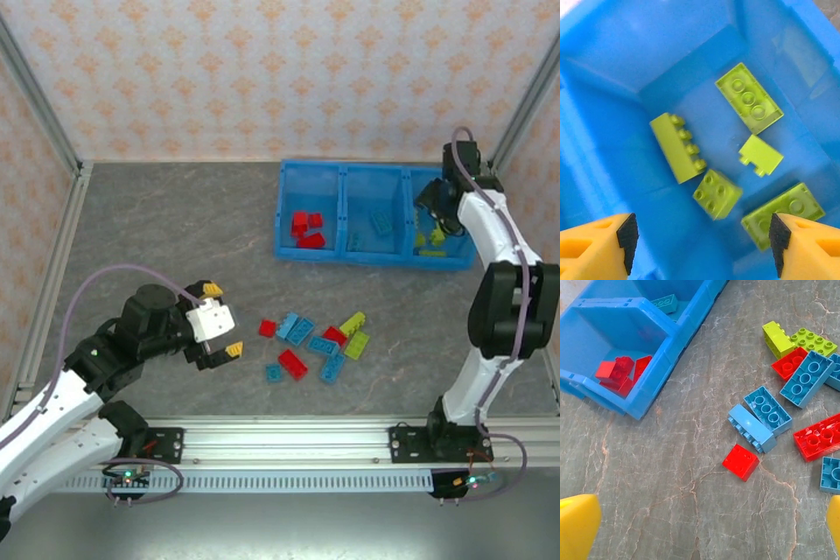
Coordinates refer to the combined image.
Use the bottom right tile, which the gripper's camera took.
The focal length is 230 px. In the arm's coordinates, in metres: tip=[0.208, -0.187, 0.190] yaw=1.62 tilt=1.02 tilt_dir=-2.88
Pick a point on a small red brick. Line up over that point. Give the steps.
Small red brick: at (740, 461)
Going straight down, the gripper lands at: (771, 535)
Gap right in the image ≈ -0.022 m
Gap up in the image ≈ 0.078 m
Image right, in the arm's axes = (cos(yaw), sin(yaw)) = (cos(1.62), sin(1.62)) = (-0.049, 0.999)
Image up, in the arm's axes = (-sin(yaw), cos(yaw)) = (-0.999, -0.049)
Move = gap right × image right + gap up × image up = -0.022 × (-0.049, 0.999) + 0.078 × (-0.999, -0.049) = (-0.077, -0.026) m
New position = tip + move = (0.208, -0.187) + (-0.077, -0.026) = (0.131, -0.213) m
Distance to move = √((-0.077)² + (-0.026)²) = 0.081 m
Lined up before the move (within 0.02 m)? 0.081 ≥ 0.02, so no
